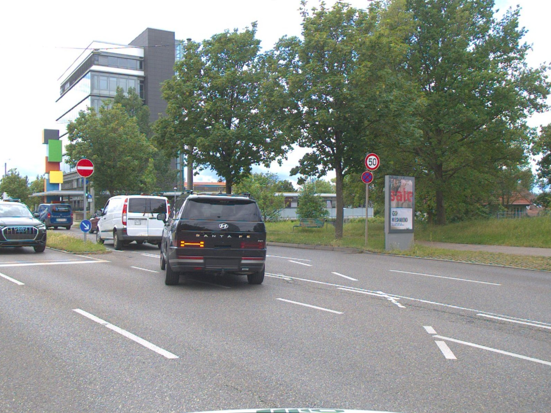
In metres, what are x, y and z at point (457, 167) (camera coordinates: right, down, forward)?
(9.05, -1.87, 27.78)

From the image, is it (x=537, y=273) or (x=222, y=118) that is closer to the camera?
(x=537, y=273)

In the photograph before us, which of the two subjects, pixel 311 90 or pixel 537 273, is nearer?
pixel 537 273

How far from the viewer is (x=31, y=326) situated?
6.90 m

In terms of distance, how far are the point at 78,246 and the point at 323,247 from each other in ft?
28.8

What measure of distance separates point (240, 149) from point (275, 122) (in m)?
2.19

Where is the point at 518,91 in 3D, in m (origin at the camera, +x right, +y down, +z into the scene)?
(11.69, -5.27, 26.86)

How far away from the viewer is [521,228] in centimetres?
2379

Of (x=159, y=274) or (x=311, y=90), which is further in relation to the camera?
(x=311, y=90)

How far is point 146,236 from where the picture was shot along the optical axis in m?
19.2

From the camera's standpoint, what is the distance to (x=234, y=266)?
31.4ft

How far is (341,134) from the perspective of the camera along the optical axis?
22678mm

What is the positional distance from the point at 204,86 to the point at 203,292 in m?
18.1

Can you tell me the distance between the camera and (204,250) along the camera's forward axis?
9.34 metres

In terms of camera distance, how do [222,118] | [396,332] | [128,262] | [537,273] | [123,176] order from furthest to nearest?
[123,176], [222,118], [128,262], [537,273], [396,332]

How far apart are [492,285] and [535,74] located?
1875 cm

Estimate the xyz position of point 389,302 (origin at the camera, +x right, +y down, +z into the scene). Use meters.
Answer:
(1.86, 1.50, 9.14)

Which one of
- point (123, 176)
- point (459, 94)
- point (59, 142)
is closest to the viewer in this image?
point (459, 94)

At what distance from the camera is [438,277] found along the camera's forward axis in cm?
1252

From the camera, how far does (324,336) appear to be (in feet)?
21.6

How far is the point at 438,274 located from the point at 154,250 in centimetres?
1117

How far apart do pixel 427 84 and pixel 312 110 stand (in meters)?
7.57

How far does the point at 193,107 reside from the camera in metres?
27.4
